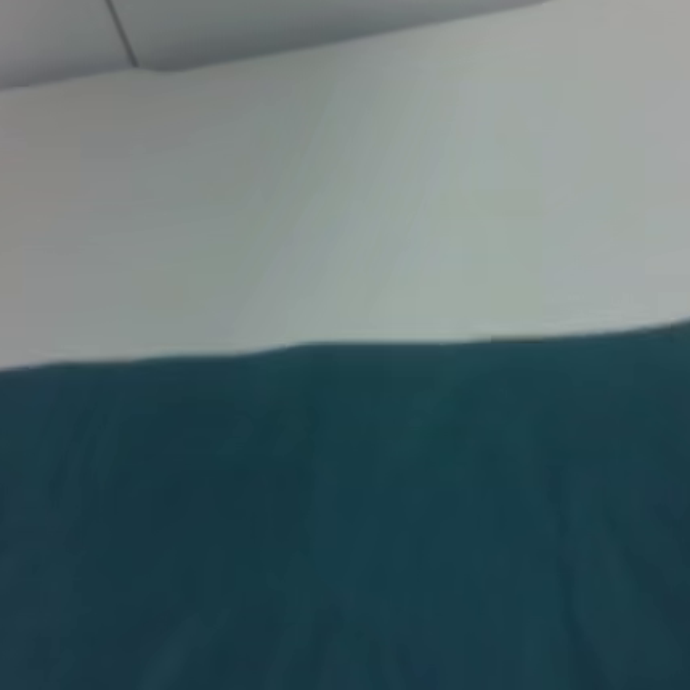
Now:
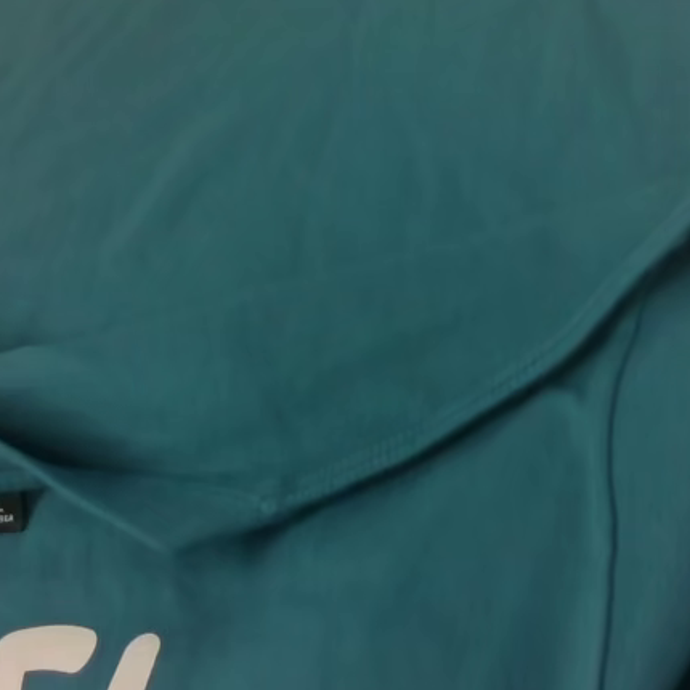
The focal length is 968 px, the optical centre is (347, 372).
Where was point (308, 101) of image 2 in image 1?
[297, 635]
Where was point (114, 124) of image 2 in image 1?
[96, 615]
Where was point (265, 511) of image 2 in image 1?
out of view
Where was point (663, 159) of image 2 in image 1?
out of view
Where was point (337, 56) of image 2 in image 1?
[327, 588]
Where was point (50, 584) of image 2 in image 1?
out of view
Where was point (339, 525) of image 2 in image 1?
out of view
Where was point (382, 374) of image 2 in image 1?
out of view
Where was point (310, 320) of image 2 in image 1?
out of view
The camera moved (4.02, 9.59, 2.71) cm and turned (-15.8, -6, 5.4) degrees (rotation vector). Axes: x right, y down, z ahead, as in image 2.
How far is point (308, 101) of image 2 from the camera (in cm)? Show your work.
Same point in image 1: (297, 635)
Lens distortion: small
Corrected for the turn = (297, 635) rotated by (15.8, 6, -5.4) degrees = (411, 361)
Parallax in y = 361 - 101 = 260 px
Pixels from centre = 361 - 372 = -11 px
Depth = (focal length · move down - pixels from centre · move ahead) / parallax = (968 · 9.59 - (-11) · 2.71) / 260 = (9283.12 - (-29.81)) / 260 = 9312.93 / 260 = 35.8 cm
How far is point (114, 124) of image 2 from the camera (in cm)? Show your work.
Same point in image 1: (96, 615)
Lens distortion: small
Corrected for the turn = (96, 615) rotated by (15.8, 6, -5.4) degrees = (219, 358)
Parallax in y = 358 - 124 = 234 px
Pixels from centre = 358 - 372 = -14 px
Depth = (focal length · move down - pixels from centre · move ahead) / parallax = (968 · 9.59 - (-14) · 2.71) / 234 = (9283.12 - (-37.94)) / 234 = 9321.06 / 234 = 39.8 cm
